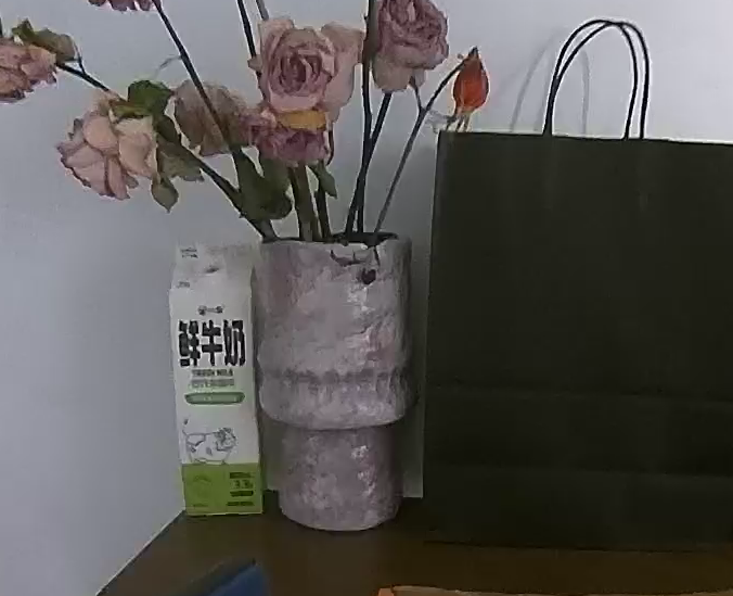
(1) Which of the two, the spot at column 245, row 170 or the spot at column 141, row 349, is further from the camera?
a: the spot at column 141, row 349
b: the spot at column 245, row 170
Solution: a
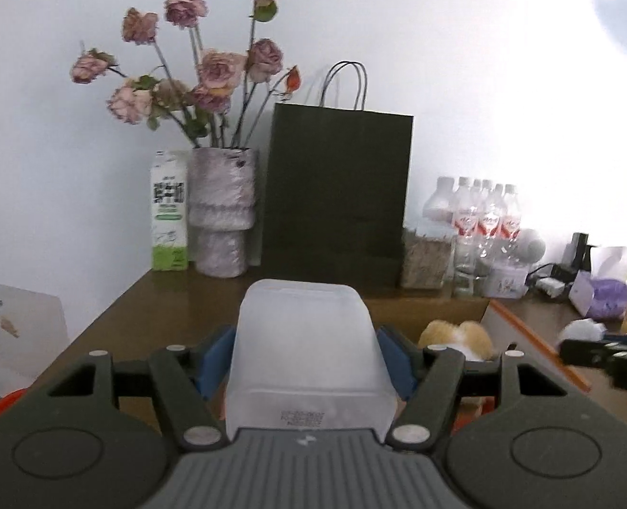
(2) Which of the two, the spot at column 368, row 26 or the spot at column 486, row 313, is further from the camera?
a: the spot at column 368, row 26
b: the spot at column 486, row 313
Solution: a
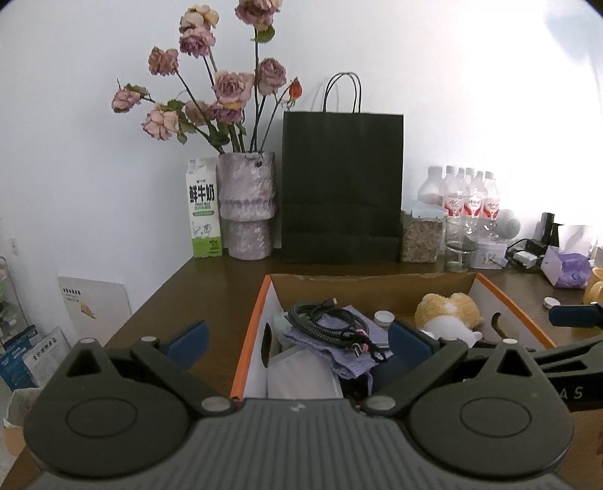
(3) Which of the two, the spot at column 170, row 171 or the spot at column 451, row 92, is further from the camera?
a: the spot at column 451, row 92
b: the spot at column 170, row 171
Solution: b
